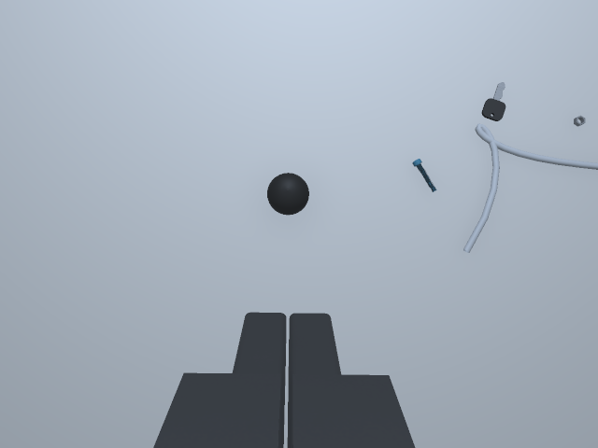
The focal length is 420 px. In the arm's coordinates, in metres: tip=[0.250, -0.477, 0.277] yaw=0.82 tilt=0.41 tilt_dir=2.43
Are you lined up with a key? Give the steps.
Key: pixel (494, 105)
Spot straight below the gripper: (293, 299)
Gap right in the picture ≈ 0.217 m
Gap up in the picture ≈ 0.213 m
Picture right, in the arm's axes = (cos(yaw), sin(yaw)) = (cos(0.82), sin(0.82)) = (0.682, 0.731)
Picture up, in the arm's axes = (-sin(yaw), cos(yaw)) = (-0.731, 0.682)
Move = gap right × picture right + gap up × picture up = 0.217 × (0.682, 0.731) + 0.213 × (-0.731, 0.682) = (-0.008, 0.304) m
Target = tip + move = (0.250, -0.477) + (-0.008, 0.304) = (0.242, -0.173) m
Length of the move = √((-0.008)² + 0.304²) = 0.304 m
Lined up (within 0.02 m)? 0.304 ≥ 0.02, so no
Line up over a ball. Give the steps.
Ball: pixel (288, 193)
Spot straight below the gripper: (293, 299)
Gap right in the picture ≈ -0.006 m
Gap up in the picture ≈ 0.102 m
Picture right, in the arm's axes = (cos(yaw), sin(yaw)) = (cos(0.82), sin(0.82)) = (0.682, 0.731)
Picture up, in the arm's axes = (-sin(yaw), cos(yaw)) = (-0.731, 0.682)
Move = gap right × picture right + gap up × picture up = -0.006 × (0.682, 0.731) + 0.102 × (-0.731, 0.682) = (-0.079, 0.065) m
Target = tip + move = (0.250, -0.477) + (-0.079, 0.065) = (0.171, -0.412) m
Length of the move = √((-0.079)² + 0.065²) = 0.102 m
Lined up already (within 0.02 m)? 0.102 ≥ 0.02, so no
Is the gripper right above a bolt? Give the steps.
Bolt: pixel (423, 174)
Spot straight below the gripper: (293, 299)
Gap right in the picture ≈ 0.136 m
Gap up in the picture ≈ 0.133 m
Picture right, in the arm's axes = (cos(yaw), sin(yaw)) = (cos(0.82), sin(0.82)) = (0.682, 0.731)
Picture up, in the arm's axes = (-sin(yaw), cos(yaw)) = (-0.731, 0.682)
Move = gap right × picture right + gap up × picture up = 0.136 × (0.682, 0.731) + 0.133 × (-0.731, 0.682) = (-0.004, 0.190) m
Target = tip + move = (0.250, -0.477) + (-0.004, 0.190) = (0.246, -0.287) m
Length of the move = √((-0.004)² + 0.190²) = 0.190 m
Lined up (within 0.02 m)? 0.190 ≥ 0.02, so no
